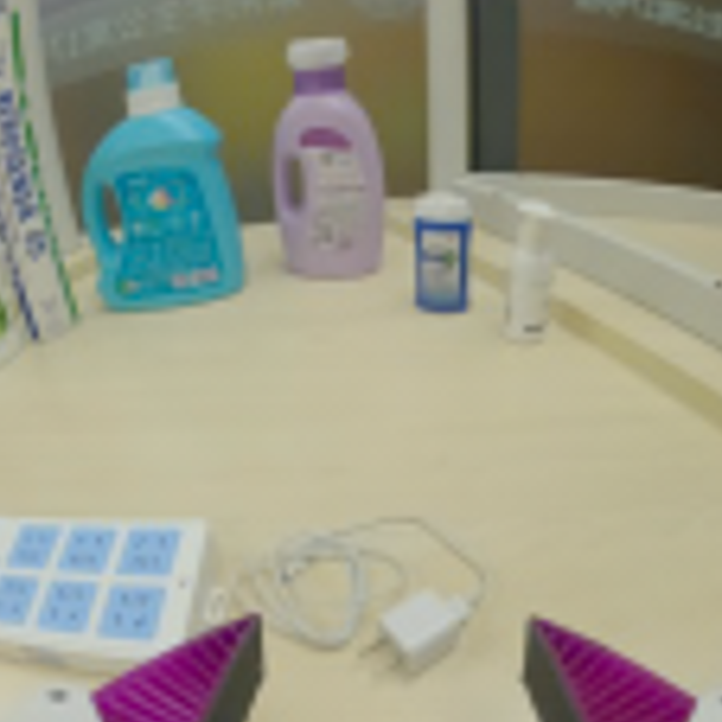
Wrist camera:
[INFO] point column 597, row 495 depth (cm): 33.4
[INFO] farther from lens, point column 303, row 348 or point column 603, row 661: point column 303, row 348
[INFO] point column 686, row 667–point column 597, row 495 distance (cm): 13.4
